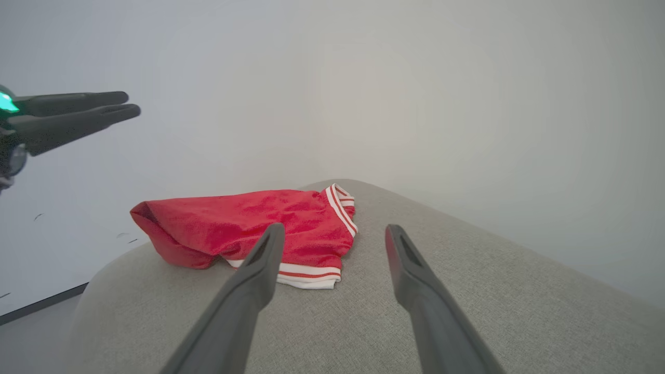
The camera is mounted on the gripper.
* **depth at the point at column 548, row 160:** 40.5 cm
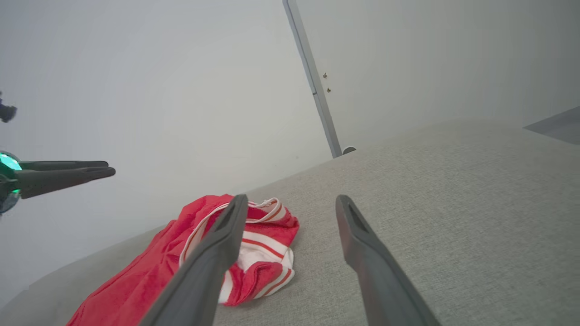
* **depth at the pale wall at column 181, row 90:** 53.8 cm
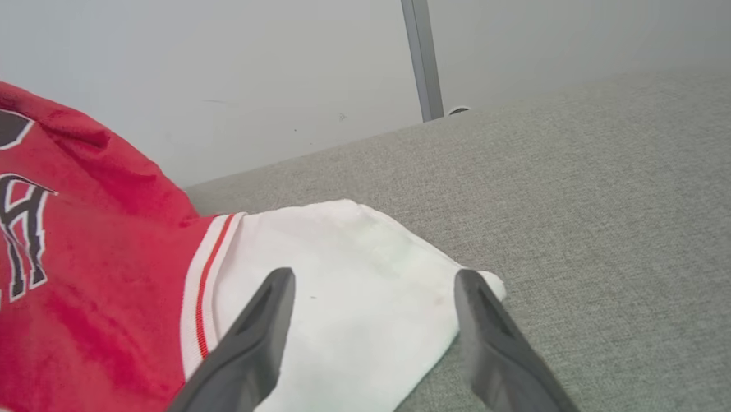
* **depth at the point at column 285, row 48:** 48.2 cm
